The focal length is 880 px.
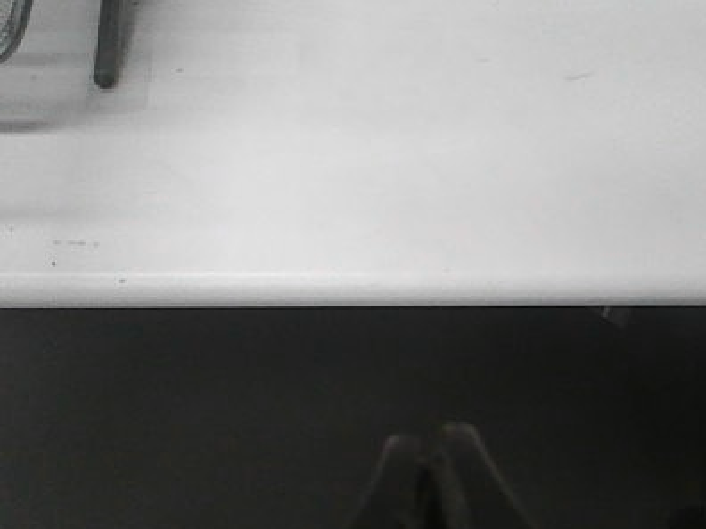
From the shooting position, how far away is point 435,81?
45.6cm

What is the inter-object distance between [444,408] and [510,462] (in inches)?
4.21

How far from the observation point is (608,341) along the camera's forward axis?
3.825 feet

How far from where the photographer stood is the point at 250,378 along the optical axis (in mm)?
1152

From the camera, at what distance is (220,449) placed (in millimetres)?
1116

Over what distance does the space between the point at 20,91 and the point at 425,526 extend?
423mm

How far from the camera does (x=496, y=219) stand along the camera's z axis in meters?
0.417

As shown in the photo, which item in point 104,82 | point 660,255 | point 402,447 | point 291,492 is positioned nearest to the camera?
point 402,447

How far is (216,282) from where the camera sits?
1.333 feet

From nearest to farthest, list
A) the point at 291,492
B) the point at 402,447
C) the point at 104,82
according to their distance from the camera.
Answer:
1. the point at 402,447
2. the point at 104,82
3. the point at 291,492

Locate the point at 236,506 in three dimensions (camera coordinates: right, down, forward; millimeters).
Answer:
(-141, 295, 1087)

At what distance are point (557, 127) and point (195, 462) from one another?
79.8 centimetres

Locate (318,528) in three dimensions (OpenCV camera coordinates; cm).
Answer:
(-4.1, 32.0, 107.5)

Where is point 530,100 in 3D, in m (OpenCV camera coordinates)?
(0.092, -0.085, 0.449)

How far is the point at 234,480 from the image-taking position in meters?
1.101

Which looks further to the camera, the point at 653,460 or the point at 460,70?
the point at 653,460

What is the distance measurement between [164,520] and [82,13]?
0.752 meters

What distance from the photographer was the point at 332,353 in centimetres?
116.4

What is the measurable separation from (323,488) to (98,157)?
73.9 centimetres

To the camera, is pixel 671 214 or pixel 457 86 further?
pixel 457 86

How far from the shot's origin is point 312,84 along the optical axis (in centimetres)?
45.6

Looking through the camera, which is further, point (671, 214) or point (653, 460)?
point (653, 460)

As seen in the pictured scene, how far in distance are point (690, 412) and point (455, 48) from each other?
0.820m
